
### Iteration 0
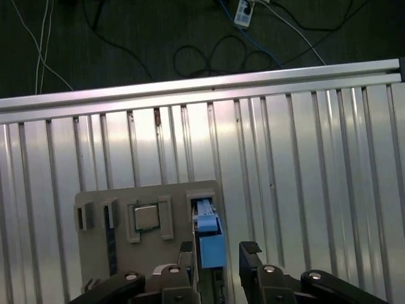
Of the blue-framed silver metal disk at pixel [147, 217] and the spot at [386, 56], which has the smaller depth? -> blue-framed silver metal disk at pixel [147, 217]

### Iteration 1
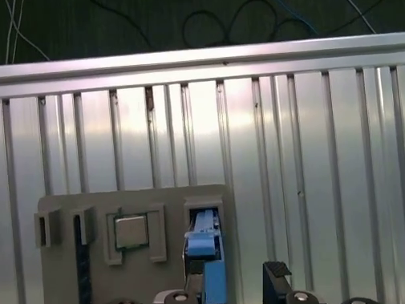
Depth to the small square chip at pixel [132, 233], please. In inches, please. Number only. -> 13.2

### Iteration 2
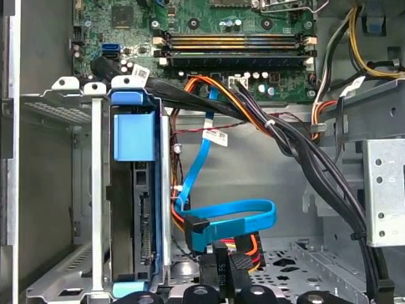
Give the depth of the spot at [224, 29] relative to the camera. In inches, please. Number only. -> 13.1

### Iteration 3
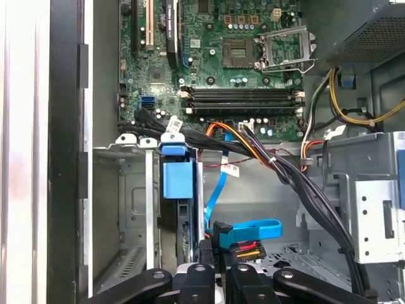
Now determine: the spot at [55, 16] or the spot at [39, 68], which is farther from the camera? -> spot at [39, 68]
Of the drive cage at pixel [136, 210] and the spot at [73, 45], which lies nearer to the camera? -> spot at [73, 45]
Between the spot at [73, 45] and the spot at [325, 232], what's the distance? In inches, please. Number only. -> 12.4
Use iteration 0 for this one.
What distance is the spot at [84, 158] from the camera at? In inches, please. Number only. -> 14.5
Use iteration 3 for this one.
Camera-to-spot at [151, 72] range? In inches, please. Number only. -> 12.9
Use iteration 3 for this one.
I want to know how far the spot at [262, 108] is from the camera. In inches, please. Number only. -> 11.9
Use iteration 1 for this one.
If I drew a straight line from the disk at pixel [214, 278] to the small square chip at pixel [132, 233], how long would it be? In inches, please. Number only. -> 6.5
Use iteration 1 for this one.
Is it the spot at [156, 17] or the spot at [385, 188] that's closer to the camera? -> spot at [385, 188]
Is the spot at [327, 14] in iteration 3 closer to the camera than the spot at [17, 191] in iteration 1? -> yes
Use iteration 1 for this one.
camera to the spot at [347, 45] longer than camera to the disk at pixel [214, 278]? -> yes
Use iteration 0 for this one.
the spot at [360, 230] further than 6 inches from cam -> yes
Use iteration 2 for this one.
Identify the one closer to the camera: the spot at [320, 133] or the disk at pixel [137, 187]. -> disk at pixel [137, 187]
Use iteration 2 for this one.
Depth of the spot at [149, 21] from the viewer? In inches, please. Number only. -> 12.9
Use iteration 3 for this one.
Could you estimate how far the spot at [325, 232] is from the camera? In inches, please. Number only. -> 11.7
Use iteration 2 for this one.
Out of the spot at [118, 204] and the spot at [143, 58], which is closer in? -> spot at [118, 204]
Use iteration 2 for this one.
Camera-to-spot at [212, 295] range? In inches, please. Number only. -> 4.5
